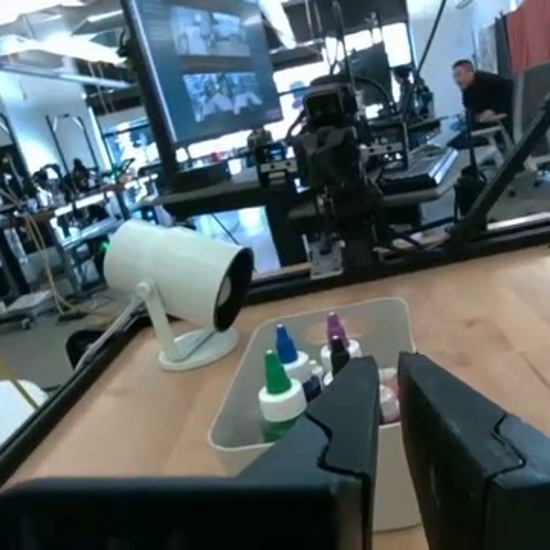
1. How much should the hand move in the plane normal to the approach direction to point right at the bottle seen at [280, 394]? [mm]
left 45, down 114
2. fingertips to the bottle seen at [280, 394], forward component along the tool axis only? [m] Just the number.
0.164
